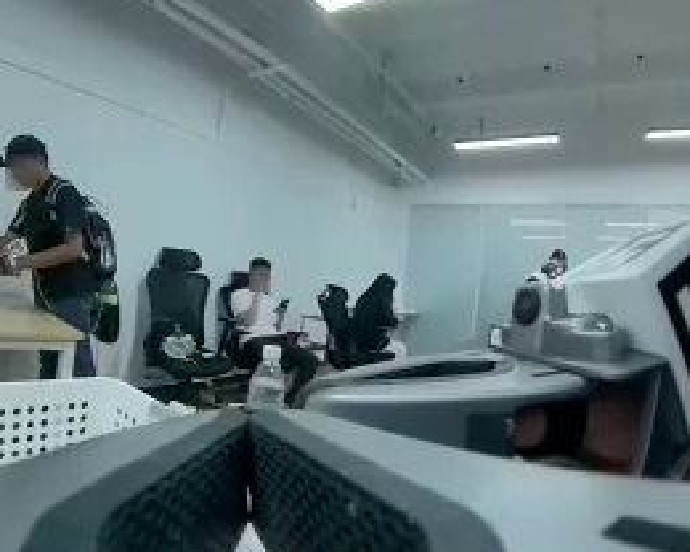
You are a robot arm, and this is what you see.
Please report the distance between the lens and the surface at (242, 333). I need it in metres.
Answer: The depth is 3.027 m.
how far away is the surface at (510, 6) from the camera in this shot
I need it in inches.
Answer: Roughly 121.4 in from the viewpoint.
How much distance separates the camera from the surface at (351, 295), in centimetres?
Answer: Roughly 510.4 cm from the viewpoint.
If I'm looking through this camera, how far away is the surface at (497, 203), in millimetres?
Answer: 5230 mm.
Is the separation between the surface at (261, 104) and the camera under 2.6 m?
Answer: Nope.
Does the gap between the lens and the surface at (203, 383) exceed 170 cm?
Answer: Yep.
